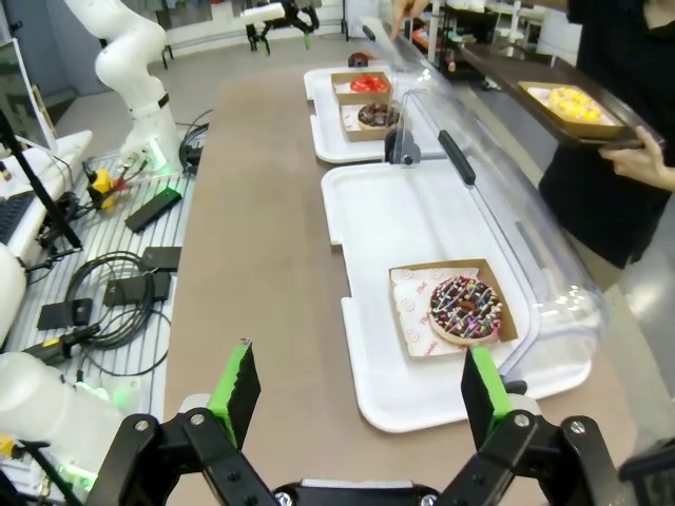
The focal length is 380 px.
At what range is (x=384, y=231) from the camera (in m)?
0.584

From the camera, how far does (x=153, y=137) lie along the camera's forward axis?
908 millimetres

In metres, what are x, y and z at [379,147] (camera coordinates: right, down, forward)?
(0.080, -0.224, 0.727)

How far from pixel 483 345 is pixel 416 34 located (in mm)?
3337

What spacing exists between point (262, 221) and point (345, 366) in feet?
0.945

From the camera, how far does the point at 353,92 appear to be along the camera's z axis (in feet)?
2.792

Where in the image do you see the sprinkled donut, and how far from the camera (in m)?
(464, 308), 0.452 m

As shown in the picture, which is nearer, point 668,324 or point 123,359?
point 123,359

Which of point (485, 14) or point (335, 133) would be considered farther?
point (485, 14)

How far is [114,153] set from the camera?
1060 millimetres

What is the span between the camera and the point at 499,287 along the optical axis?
0.473 meters

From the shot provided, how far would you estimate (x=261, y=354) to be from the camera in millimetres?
467

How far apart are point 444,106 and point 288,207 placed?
30.2 cm

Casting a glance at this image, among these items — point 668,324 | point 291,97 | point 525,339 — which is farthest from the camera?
point 668,324

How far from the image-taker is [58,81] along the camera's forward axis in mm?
3072

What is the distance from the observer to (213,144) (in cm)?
79.2

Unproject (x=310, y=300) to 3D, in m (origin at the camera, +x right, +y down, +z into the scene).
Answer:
(-0.038, 0.053, 0.516)

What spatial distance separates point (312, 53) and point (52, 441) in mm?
3474
